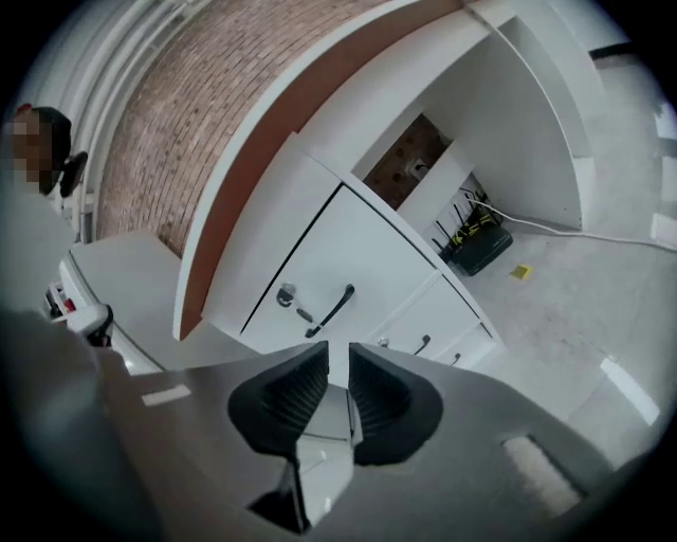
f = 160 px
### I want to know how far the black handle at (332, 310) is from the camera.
About 8.7 in

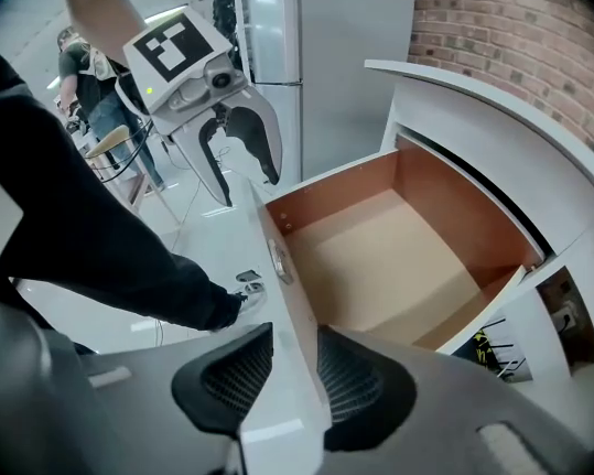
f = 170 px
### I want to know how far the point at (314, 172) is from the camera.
About 28.3 in

